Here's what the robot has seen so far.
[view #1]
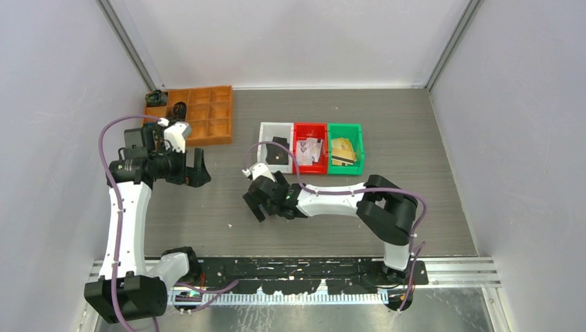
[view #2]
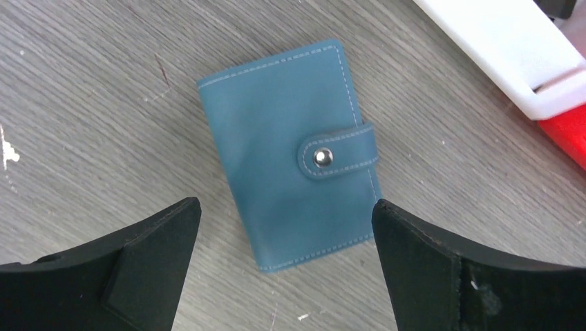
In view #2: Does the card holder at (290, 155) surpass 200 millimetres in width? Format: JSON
{"result": false}

